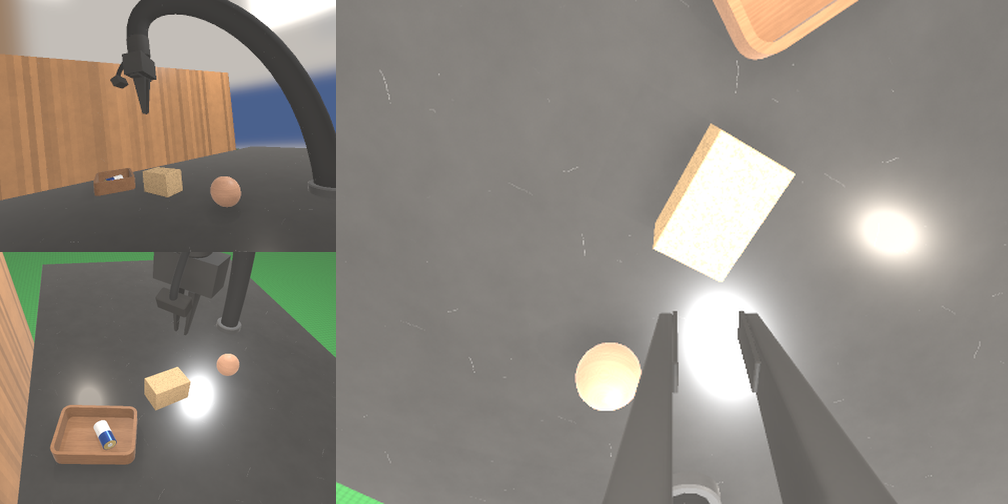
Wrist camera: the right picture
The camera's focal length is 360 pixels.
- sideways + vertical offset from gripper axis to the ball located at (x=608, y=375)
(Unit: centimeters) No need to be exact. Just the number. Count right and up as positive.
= -7, -18
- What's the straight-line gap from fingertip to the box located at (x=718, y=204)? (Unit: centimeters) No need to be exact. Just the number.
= 18
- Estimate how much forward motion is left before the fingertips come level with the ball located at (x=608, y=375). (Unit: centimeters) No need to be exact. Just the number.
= 18
